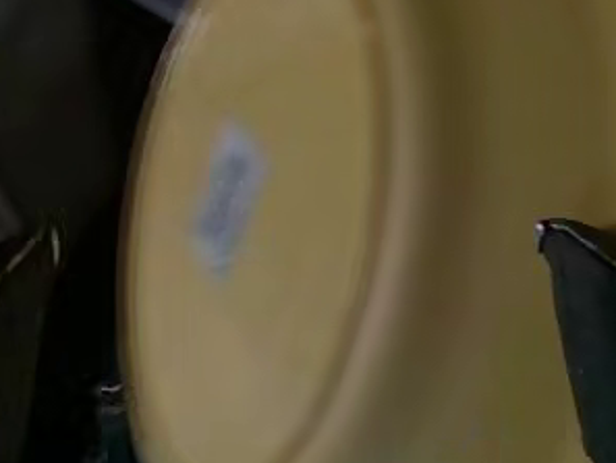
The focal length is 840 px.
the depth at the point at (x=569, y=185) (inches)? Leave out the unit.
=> 5
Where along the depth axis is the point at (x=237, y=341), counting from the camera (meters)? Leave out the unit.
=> 0.19
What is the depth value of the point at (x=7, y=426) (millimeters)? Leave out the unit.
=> 89
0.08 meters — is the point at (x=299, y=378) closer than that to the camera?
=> no
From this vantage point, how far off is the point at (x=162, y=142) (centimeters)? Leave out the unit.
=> 28
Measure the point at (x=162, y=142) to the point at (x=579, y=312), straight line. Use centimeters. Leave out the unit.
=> 20
